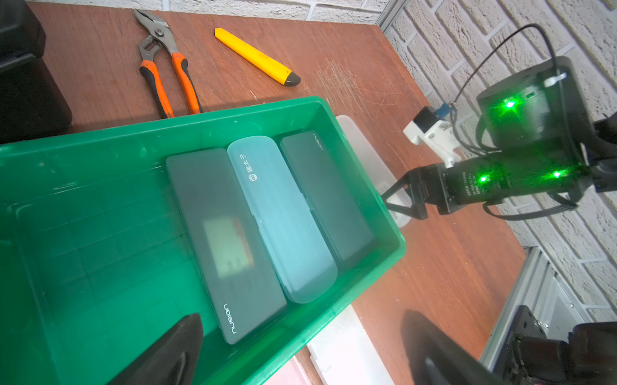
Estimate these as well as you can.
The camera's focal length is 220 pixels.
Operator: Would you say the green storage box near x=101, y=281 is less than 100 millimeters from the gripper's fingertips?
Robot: No.
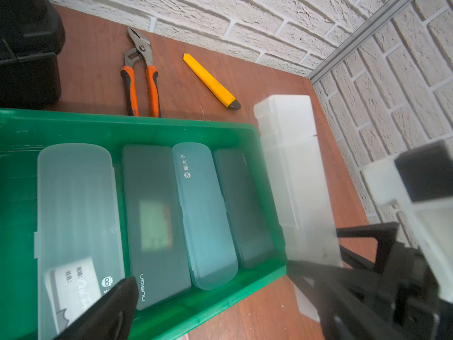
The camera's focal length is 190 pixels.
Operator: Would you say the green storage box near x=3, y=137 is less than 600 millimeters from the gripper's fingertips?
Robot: Yes.
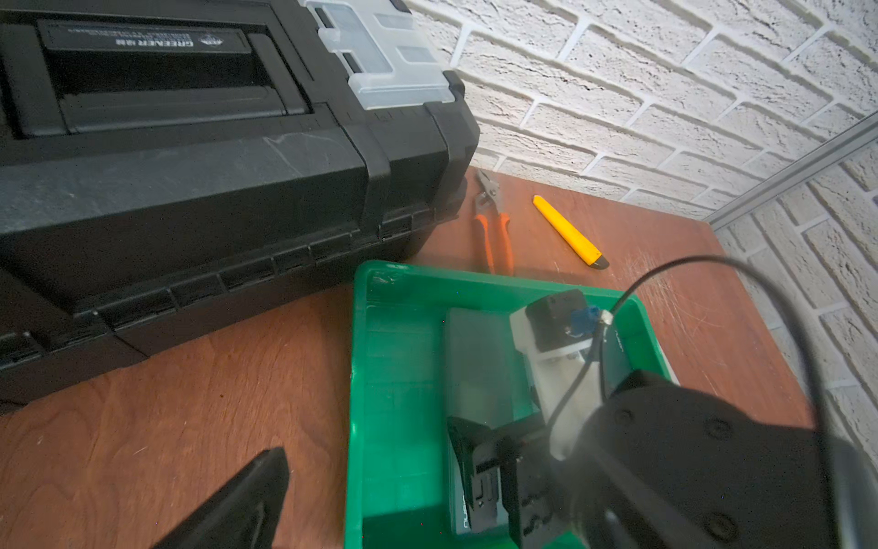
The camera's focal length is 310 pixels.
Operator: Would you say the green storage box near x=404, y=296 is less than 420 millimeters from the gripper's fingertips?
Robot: Yes.
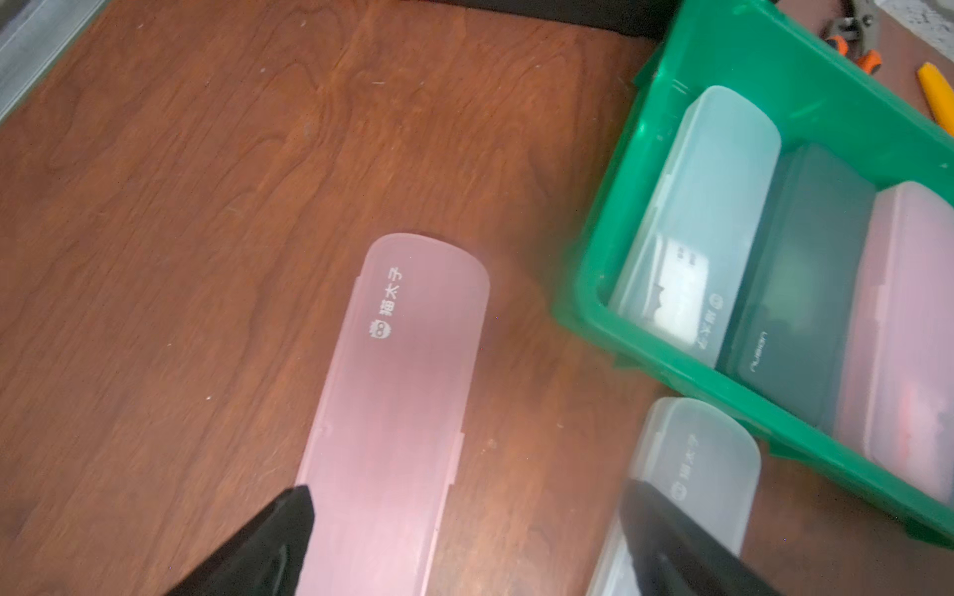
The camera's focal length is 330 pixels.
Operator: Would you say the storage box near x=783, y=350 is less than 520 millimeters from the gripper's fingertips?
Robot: Yes.
